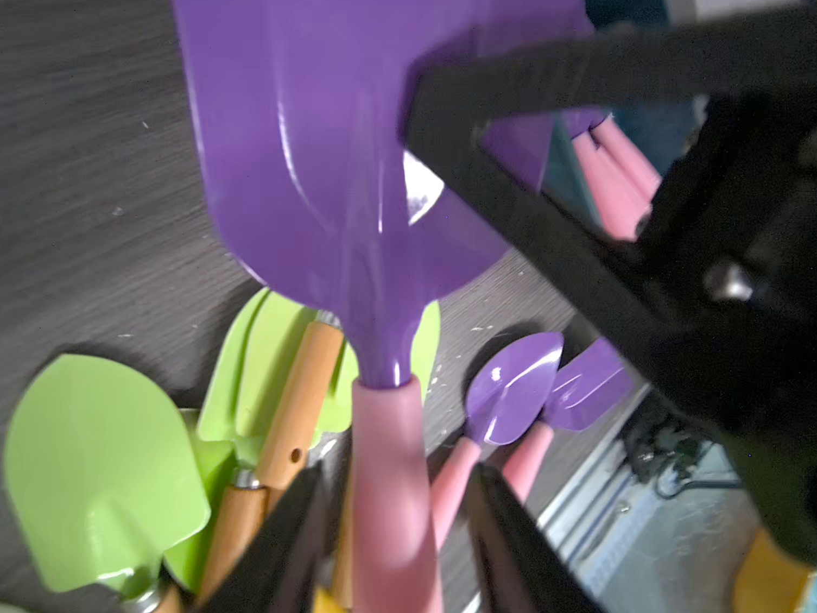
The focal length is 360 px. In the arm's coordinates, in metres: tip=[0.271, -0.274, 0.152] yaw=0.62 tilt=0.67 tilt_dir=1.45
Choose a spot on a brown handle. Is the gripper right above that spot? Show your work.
Brown handle: pixel (282, 460)
Where the gripper would land: (390, 490)
Gap right in the image ≈ -0.009 m
Gap up in the image ≈ -0.028 m, ignoring height (the point only appears above the landing spot because of the viewpoint)
Image right, in the arm's axes = (cos(yaw), sin(yaw)) = (cos(0.62), sin(0.62)) = (0.814, 0.581)
Image up, in the arm's axes = (-sin(yaw), cos(yaw)) = (-0.581, 0.814)
Move = gap right × image right + gap up × image up = -0.009 × (0.814, 0.581) + (-0.028) × (-0.581, 0.814) = (0.009, -0.028) m
Goal = tip + move = (0.271, -0.274) + (0.009, -0.028) = (0.280, -0.302) m
Length of the move = √(0.009² + (-0.028)²) = 0.029 m
Lined up (within 0.02 m)? 0.029 ≥ 0.02, so no
